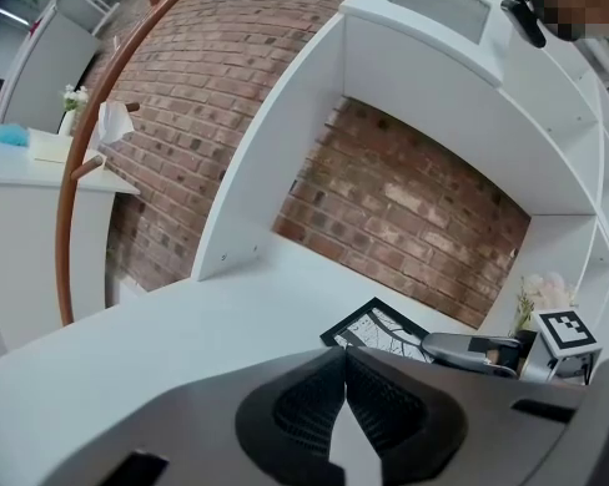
Q: Distance to the brick wall at (428, 212) exceeds distance to the spot at pixel (192, 325) by how much?
1: 0.16 meters
2: 0.28 meters
A: 2
Q: Estimate the camera's range to the spot at pixel (318, 386).
1: 0.22 meters
2: 0.08 meters
3: 0.15 meters
4: 0.11 meters
A: 2
Q: which is deeper the spot at pixel (292, 333) or the spot at pixel (189, 237)
1: the spot at pixel (189, 237)
2: the spot at pixel (292, 333)
A: 1
Q: Which is at a greater distance from the camera, the spot at pixel (225, 232) or the spot at pixel (467, 330)?
1: the spot at pixel (225, 232)
2: the spot at pixel (467, 330)
A: 2
Q: camera to the spot at pixel (483, 132) distance pls
1: 0.26 meters
2: 0.03 meters
3: 0.12 meters
4: 0.06 meters
A: 1
